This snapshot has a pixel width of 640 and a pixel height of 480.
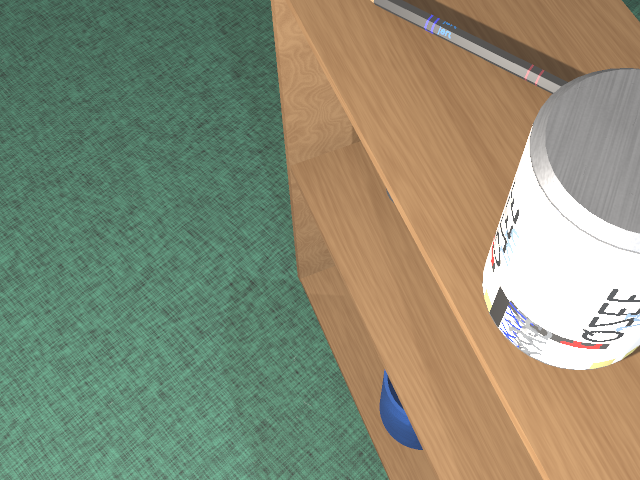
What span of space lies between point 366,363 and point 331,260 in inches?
4.23

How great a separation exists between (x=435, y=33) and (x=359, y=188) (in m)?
0.209

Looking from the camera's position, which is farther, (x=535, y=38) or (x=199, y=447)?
(x=199, y=447)

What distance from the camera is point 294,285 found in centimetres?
81.3

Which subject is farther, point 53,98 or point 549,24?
point 53,98

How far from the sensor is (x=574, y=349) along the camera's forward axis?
32.0cm

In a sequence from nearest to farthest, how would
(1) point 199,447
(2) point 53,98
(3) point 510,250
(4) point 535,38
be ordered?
(3) point 510,250, (4) point 535,38, (1) point 199,447, (2) point 53,98

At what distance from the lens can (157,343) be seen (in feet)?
2.578

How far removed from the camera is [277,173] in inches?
34.57

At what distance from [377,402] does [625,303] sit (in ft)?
1.592

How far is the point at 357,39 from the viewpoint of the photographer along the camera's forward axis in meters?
0.434

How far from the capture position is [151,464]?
2.394 feet

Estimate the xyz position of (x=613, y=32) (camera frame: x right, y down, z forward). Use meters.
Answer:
(0.156, -0.110, 0.433)

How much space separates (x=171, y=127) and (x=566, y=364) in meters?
0.659

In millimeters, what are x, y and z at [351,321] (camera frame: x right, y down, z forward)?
(30, 78, 785)

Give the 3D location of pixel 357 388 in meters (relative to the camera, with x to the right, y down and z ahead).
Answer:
(0.035, 0.137, 0.752)

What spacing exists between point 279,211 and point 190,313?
0.470 feet

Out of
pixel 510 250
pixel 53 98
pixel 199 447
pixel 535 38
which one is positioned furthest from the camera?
pixel 53 98

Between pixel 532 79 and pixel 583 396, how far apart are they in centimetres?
16.3

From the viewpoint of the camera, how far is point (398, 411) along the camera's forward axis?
662mm

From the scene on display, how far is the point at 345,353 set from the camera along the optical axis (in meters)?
0.769

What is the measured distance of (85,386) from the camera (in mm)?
766

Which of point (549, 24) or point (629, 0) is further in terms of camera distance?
point (629, 0)
